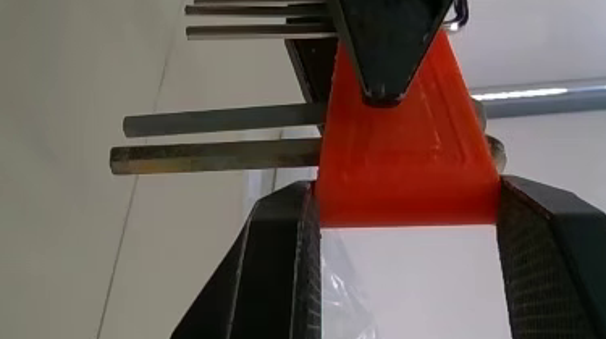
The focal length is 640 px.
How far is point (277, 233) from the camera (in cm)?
7.8
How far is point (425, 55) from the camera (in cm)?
10.3
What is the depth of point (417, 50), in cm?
10.0
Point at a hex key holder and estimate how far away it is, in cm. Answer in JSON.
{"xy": [403, 154], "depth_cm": 9.7}
